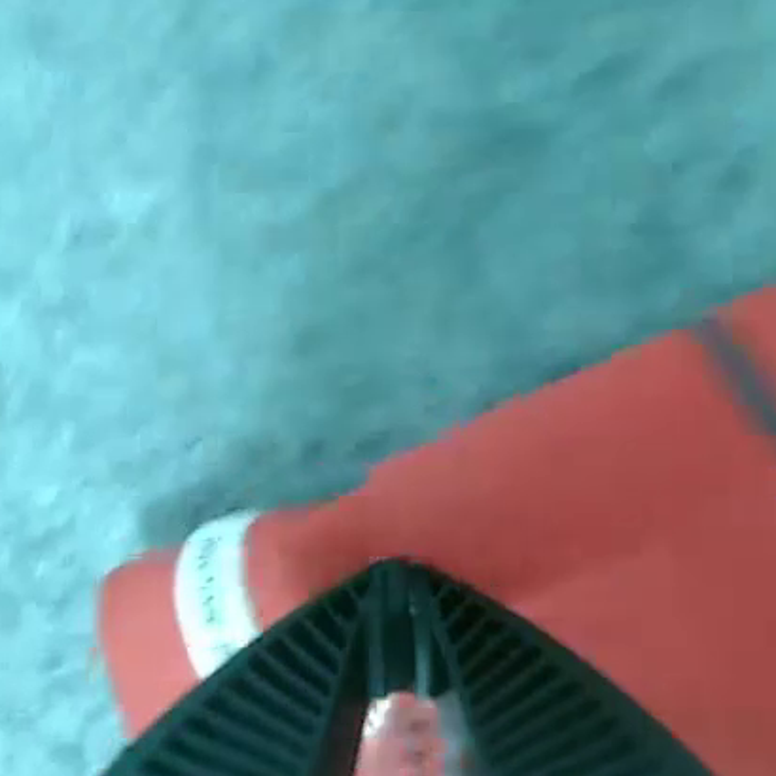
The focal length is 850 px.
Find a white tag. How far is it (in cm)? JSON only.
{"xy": [209, 587], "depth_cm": 12.4}
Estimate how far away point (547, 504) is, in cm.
12.5
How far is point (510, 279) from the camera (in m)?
0.133
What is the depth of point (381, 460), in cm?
13.9
